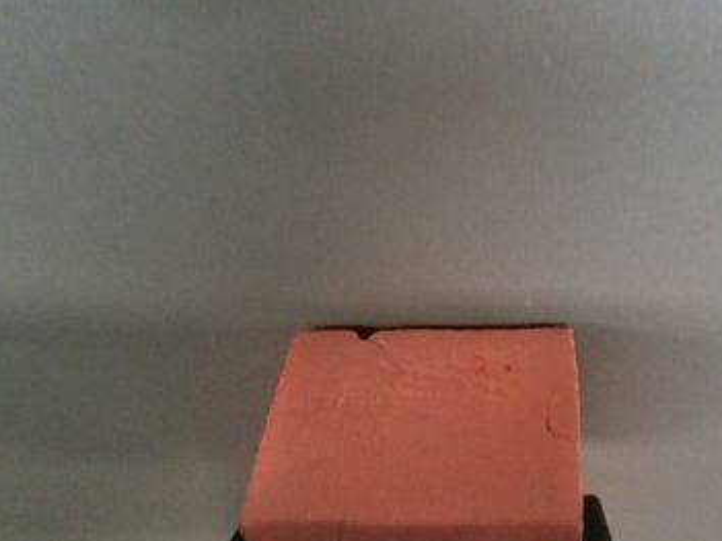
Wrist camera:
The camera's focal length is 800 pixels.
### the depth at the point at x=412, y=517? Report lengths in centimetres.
13.3

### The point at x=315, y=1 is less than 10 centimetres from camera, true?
No.

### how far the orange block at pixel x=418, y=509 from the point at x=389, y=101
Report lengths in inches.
3.0

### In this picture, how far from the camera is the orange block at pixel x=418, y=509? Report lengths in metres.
0.134

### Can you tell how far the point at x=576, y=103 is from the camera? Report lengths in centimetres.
15.1

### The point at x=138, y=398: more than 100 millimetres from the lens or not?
Yes.

